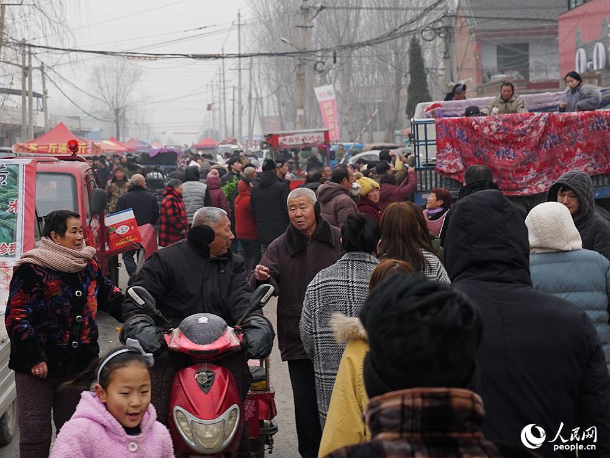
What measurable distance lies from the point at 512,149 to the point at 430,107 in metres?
3.31

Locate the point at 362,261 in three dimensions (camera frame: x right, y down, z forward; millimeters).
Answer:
(319, 177, 4832)

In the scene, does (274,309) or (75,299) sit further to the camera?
(274,309)

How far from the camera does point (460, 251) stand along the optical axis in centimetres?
305

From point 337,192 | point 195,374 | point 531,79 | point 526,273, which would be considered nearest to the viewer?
point 526,273

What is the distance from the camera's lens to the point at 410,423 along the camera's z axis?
176cm

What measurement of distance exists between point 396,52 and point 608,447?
63288 millimetres

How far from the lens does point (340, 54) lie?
67.8m

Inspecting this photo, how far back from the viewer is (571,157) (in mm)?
11391

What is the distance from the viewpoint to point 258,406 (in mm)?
5219

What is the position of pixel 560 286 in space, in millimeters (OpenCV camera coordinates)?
(1259, 281, 4297)

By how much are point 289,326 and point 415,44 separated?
37318 mm

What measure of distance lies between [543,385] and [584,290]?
1463 mm

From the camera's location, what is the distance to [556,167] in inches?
452

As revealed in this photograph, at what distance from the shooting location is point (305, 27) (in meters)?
34.5

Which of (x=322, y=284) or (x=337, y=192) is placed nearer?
(x=322, y=284)

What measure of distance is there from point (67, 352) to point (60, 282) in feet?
1.28

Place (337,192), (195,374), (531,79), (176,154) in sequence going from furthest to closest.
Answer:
1. (531,79)
2. (176,154)
3. (337,192)
4. (195,374)

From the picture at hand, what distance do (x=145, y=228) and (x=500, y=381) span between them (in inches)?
372

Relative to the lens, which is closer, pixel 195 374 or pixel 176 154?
pixel 195 374

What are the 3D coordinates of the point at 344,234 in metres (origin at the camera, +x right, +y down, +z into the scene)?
(0.22, 0.03, 4.84)

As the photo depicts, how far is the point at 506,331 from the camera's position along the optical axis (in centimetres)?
297

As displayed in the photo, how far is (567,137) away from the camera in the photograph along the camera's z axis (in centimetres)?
1136
